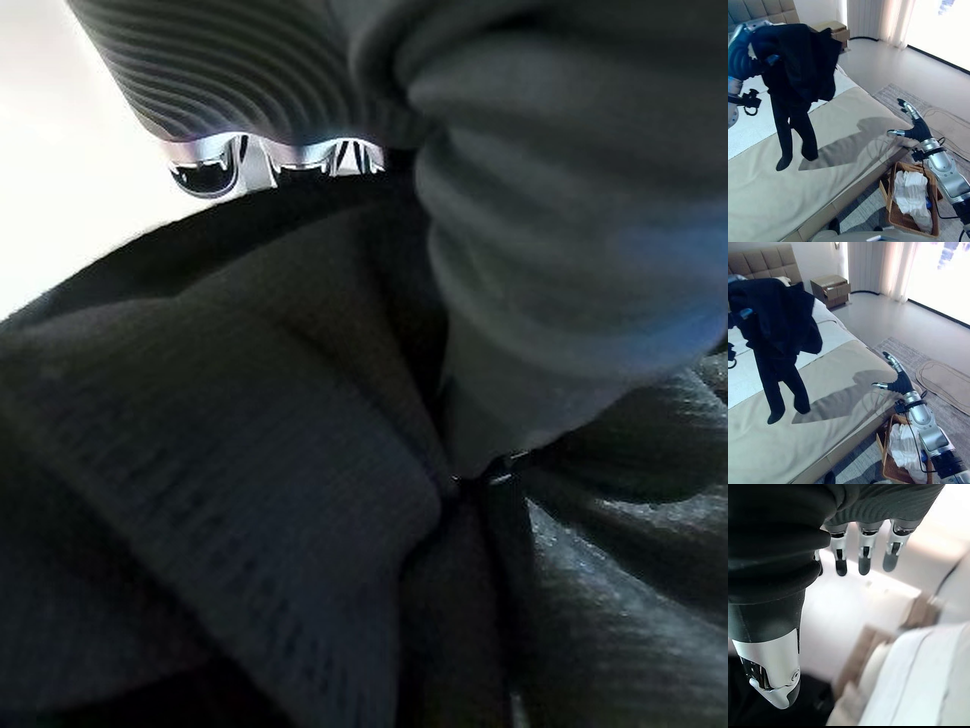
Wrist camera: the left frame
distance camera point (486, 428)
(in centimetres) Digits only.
7.0
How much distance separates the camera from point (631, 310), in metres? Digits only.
0.062
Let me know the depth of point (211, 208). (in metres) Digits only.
0.084
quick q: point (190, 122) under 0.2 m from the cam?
yes
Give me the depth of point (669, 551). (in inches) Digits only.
2.8
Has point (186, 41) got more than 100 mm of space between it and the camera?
no
